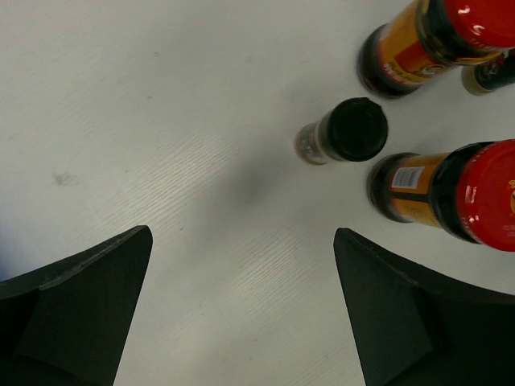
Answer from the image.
### how far from the small black-capped bottle near (351,133) are the gripper tips right now
Options: 16.9 cm | 9.9 cm
9.9 cm

### How far to the left or right of where the gripper is pointing is the red-lidded jar near (460,190)?
Options: 12.4 cm left | 12.4 cm right
12.4 cm right

### fingertips to the red-lidded jar near (460,190), forward component along the gripper's axis only?
Options: 2.0 cm | 3.6 cm | 1.2 cm | 6.3 cm
3.6 cm

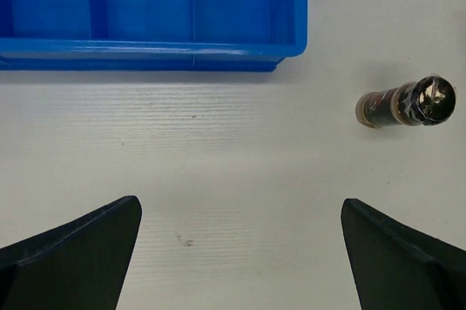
### how far from the blue plastic tray near (215,10) are the gripper tips right now
Options: 17.6 cm | 12.0 cm | 8.1 cm | 26.0 cm
26.0 cm

